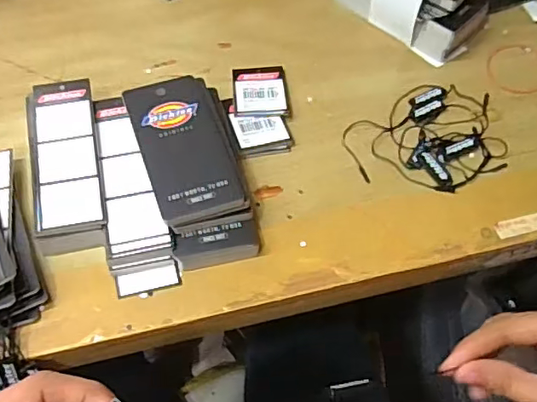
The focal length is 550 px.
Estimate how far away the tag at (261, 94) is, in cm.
39.6
